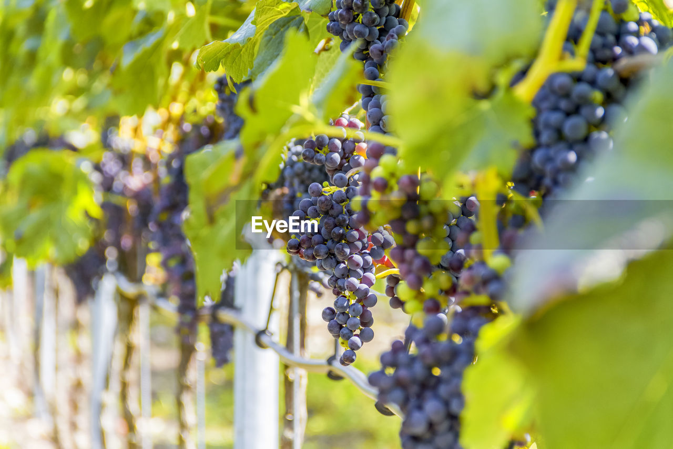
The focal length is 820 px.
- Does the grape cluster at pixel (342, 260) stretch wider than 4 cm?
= Yes.
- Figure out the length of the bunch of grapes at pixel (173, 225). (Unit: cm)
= 33.3
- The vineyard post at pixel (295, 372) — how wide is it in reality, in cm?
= 2.4
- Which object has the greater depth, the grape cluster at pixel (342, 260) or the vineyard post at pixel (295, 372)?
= vineyard post
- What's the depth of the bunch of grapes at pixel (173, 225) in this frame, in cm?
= 129.3
